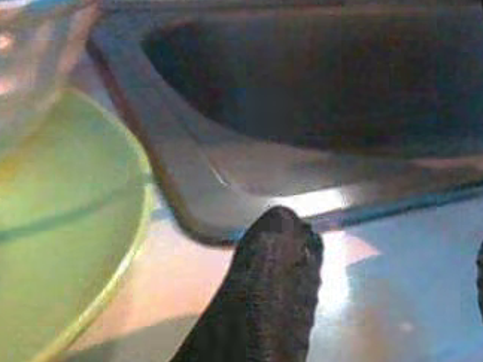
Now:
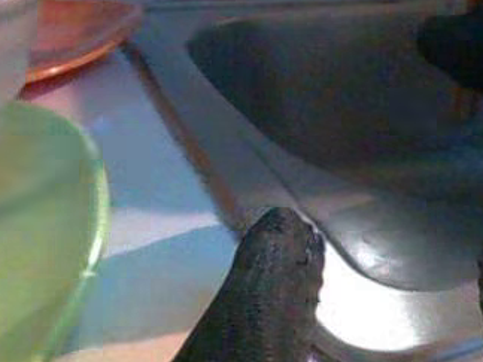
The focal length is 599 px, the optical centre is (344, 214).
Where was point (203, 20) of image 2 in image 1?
[160, 21]
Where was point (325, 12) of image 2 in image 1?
[272, 15]
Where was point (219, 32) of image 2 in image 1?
[175, 32]
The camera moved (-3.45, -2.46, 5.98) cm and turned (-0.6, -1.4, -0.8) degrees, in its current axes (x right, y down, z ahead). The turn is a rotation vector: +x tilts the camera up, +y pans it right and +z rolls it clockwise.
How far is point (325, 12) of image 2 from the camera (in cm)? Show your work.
Same point in image 1: (272, 15)
Lens distortion: small
With the camera's turn undone = (272, 15) rotated by (0.6, 1.4, 0.8) degrees = (289, 8)
Disparity in x = 289 - 325 = -36 px
Pixels from centre = 289 - 344 = -55 px
Depth = (focal length * move right - pixels from centre * move ahead) / disparity = (599 * (-3.45) - (-55) * 5.98) / (-36) = (-2066.55 - (-328.9)) / (-36) = -1737.65 / (-36) = 48.3 cm
